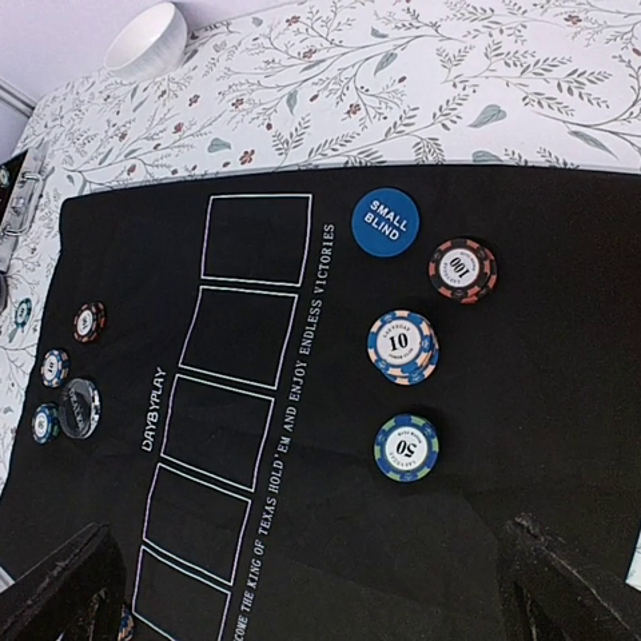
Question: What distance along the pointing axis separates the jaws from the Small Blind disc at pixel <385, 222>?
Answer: Approx. 0.243 m.

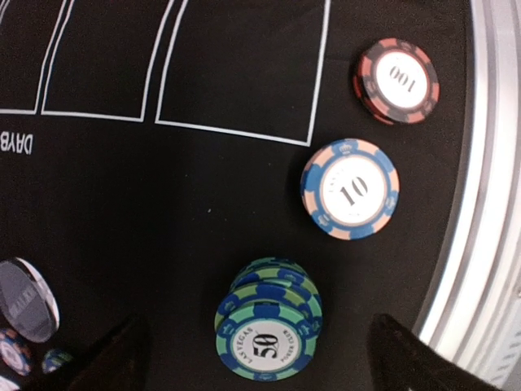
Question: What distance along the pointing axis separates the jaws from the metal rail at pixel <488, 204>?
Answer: Approx. 0.043 m.

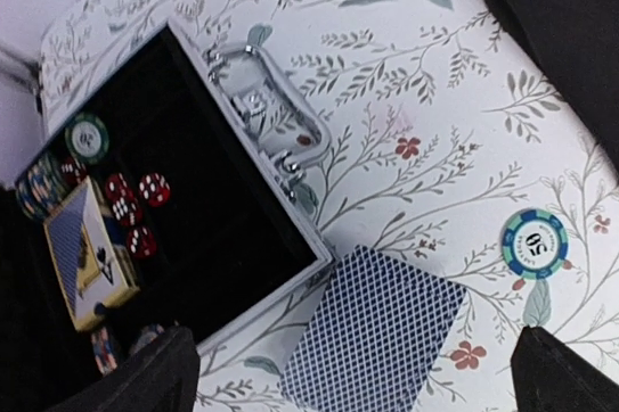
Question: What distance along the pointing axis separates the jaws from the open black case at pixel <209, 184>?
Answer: Approx. 0.142 m.

